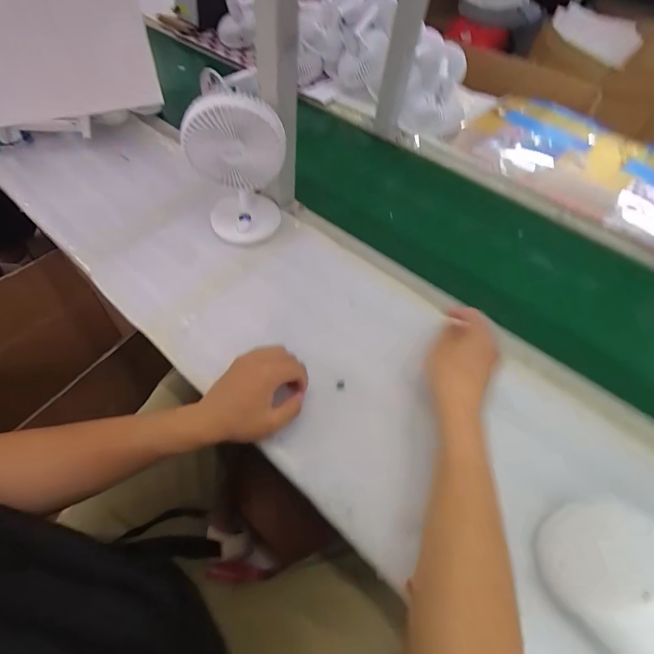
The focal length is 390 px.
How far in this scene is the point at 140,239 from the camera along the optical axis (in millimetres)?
622

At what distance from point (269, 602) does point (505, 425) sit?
35.8cm

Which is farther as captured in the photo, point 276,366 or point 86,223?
point 86,223

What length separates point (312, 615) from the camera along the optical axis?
1.571ft

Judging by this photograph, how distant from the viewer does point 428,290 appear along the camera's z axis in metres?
0.58

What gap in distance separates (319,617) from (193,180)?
26.22 inches

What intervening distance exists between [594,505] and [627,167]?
0.73 metres

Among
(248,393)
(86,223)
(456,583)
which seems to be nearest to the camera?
(456,583)

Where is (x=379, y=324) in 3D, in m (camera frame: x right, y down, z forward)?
(0.074, -0.008, 0.569)

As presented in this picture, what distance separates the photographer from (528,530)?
419 mm

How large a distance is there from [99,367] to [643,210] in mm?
1148

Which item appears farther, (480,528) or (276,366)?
(276,366)

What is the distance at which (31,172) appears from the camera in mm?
695

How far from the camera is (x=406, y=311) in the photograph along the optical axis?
1.847 ft

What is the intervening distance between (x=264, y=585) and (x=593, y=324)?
0.58m

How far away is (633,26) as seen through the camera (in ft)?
5.00

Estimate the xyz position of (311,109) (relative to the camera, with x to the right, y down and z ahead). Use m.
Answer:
(-0.042, -0.560, 0.954)

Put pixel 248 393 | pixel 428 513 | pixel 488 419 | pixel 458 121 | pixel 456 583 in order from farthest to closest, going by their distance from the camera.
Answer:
pixel 458 121
pixel 488 419
pixel 248 393
pixel 428 513
pixel 456 583

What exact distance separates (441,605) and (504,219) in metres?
0.58

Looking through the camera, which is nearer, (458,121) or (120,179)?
(120,179)

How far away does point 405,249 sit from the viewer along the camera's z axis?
68.1 cm

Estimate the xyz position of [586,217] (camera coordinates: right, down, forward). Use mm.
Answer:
(458, -199, 706)

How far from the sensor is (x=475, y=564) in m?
0.34
